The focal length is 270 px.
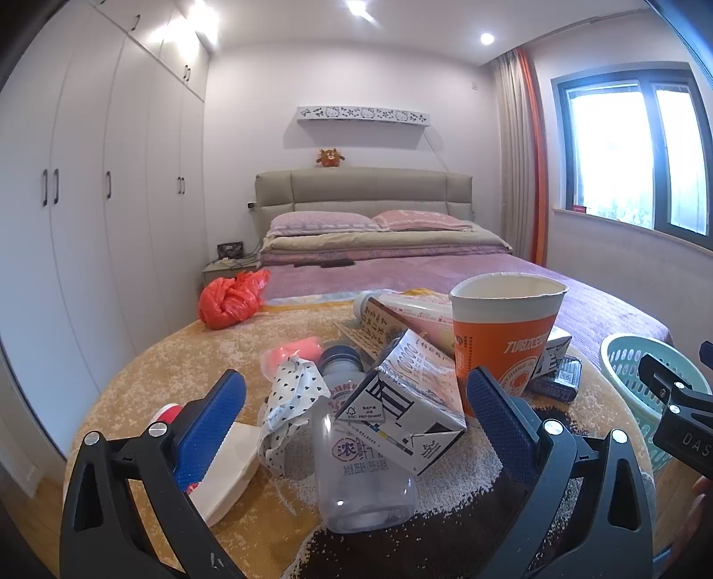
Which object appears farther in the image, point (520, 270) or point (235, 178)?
point (235, 178)

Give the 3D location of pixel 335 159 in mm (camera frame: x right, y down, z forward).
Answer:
(-174, -1135, 2099)

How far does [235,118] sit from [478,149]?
234.7cm

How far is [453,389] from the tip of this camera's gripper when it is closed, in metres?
0.07

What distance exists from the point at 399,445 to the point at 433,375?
5.4 cm

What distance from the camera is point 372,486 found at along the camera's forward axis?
0.11 m

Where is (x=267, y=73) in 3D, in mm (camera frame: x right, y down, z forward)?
(-805, -1992, 1775)

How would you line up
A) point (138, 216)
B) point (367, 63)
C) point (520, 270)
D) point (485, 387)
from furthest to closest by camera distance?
1. point (367, 63)
2. point (520, 270)
3. point (138, 216)
4. point (485, 387)

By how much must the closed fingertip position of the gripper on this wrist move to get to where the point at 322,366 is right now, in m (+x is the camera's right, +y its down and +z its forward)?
(-0.029, 0.027, 0.103)

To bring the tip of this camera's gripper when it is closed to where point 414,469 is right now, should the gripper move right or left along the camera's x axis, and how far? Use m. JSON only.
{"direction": "right", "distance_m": 0.029}

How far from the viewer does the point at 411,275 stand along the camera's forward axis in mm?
1296

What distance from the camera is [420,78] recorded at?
200.3 centimetres

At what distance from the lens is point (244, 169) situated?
204.2cm

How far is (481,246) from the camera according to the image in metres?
1.80

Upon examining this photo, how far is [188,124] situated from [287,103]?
874 mm

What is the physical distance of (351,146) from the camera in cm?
214.5

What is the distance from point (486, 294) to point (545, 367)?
110mm

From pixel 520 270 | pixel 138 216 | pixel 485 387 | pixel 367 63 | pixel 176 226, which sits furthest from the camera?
pixel 367 63

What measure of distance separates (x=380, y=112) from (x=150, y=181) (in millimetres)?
1887

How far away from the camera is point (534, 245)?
2126mm

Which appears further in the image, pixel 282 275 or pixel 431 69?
pixel 431 69

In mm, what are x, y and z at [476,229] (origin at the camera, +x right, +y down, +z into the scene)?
(896, -491, 1888)

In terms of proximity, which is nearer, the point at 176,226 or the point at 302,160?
the point at 176,226

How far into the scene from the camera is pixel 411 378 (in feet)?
0.46

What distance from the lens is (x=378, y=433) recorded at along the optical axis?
4.83 inches

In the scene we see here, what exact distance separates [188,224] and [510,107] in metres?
3.11

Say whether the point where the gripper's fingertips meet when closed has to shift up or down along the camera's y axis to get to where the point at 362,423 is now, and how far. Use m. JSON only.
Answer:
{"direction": "down", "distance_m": 0.029}
